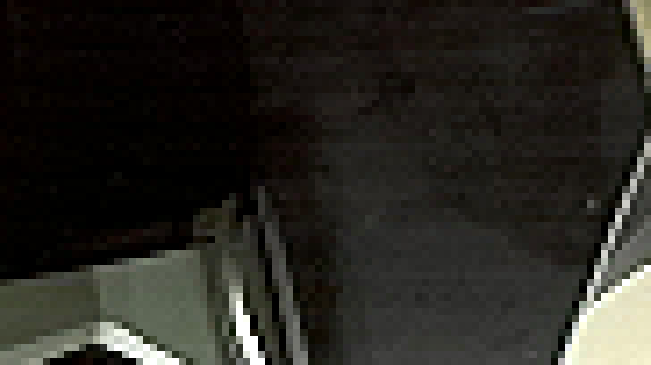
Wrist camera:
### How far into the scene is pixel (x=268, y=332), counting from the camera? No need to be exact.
36 cm

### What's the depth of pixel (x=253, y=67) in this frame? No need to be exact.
43 cm

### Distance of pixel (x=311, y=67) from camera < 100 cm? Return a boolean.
True

